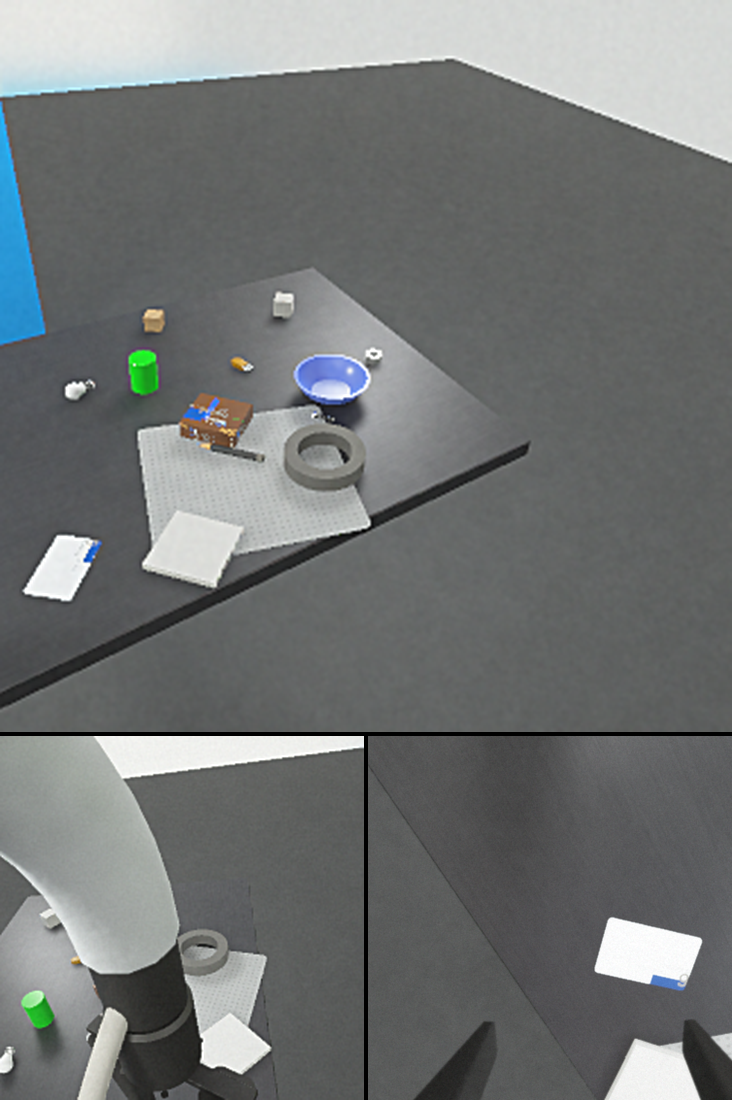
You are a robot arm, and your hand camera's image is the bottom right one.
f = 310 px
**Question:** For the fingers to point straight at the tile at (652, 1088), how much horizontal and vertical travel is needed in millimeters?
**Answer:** Shift it 64 mm to the right and 192 mm down.

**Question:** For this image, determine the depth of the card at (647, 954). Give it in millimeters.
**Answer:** Approximately 281 mm.

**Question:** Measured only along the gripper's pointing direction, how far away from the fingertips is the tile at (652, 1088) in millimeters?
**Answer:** 155 mm more.

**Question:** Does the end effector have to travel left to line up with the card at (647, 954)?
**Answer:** no

